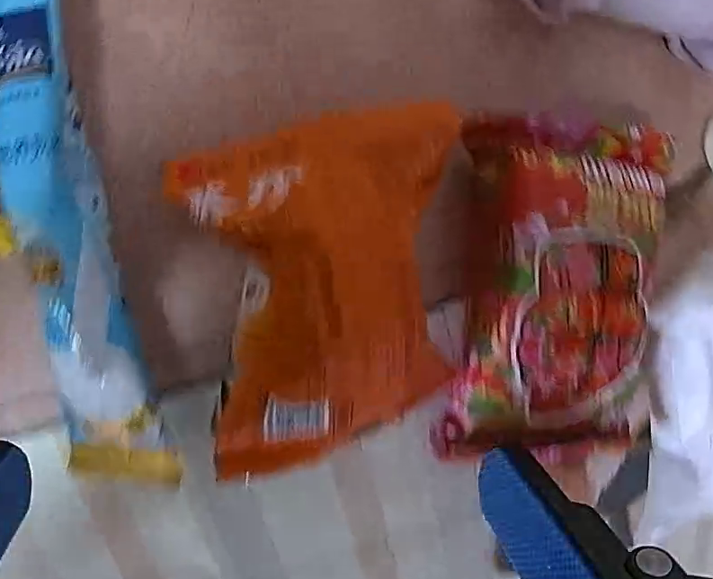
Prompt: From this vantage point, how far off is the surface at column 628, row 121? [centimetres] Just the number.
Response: 18.4

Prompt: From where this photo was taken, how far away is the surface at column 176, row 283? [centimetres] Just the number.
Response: 15.6

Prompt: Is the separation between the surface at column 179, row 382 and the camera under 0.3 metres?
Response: yep

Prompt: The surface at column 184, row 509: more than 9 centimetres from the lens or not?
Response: yep

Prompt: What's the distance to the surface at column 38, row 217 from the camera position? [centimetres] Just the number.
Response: 12.3

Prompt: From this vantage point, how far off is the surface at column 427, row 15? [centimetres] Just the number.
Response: 16.1

